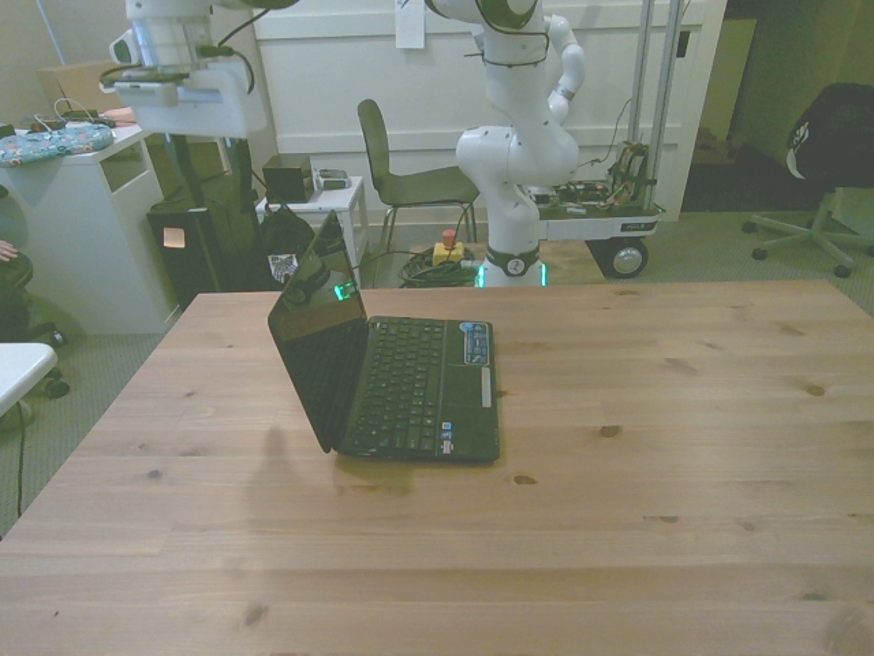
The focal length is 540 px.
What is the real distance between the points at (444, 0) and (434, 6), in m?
0.038
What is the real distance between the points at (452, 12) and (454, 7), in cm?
1.6
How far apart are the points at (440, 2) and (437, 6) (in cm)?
1.7
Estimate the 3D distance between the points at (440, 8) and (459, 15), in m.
0.046
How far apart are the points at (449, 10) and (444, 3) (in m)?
0.013
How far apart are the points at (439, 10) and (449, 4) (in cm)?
4.5
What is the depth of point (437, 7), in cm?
87.9
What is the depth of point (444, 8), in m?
0.866
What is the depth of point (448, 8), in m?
0.856
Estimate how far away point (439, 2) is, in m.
0.863
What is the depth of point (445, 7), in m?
0.859
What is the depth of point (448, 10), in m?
0.860
